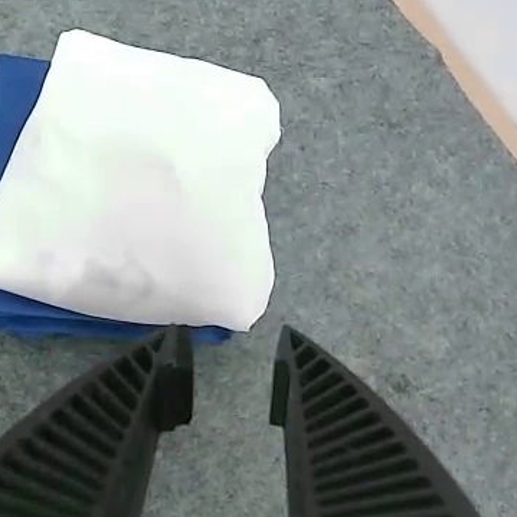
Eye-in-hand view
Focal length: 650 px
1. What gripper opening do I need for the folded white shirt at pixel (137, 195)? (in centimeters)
12.0
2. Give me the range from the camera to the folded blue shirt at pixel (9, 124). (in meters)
0.309
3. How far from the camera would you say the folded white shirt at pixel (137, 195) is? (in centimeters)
29.7
